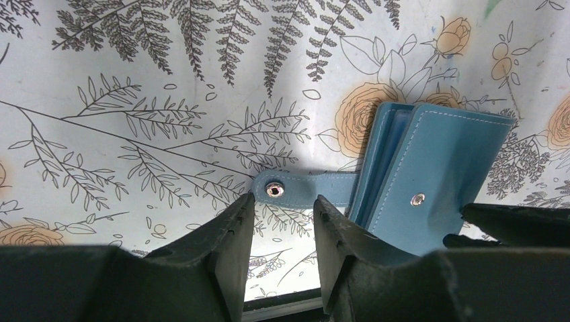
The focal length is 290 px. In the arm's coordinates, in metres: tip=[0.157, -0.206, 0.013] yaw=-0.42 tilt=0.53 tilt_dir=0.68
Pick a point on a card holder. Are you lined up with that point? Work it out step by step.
Card holder: pixel (433, 178)
Spot straight below the gripper: (280, 196)
Error right in the picture ≈ 0.081 m
Error up in the picture ≈ 0.009 m
Picture right, in the arm's axes = (cos(yaw), sin(yaw)) = (cos(-0.42), sin(-0.42)) = (0.913, -0.408)
Picture up, in the arm's axes = (-sin(yaw), cos(yaw)) = (0.408, 0.913)
Move = error right × picture right + error up × picture up = 0.081 × (0.913, -0.408) + 0.009 × (0.408, 0.913) = (0.078, -0.025) m
Goal = tip + move = (0.157, -0.206) + (0.078, -0.025) = (0.235, -0.231) m
Distance to move = √(0.078² + (-0.025)²) = 0.082 m
Lined up (within 0.02 m)? 0.082 ≥ 0.02, so no
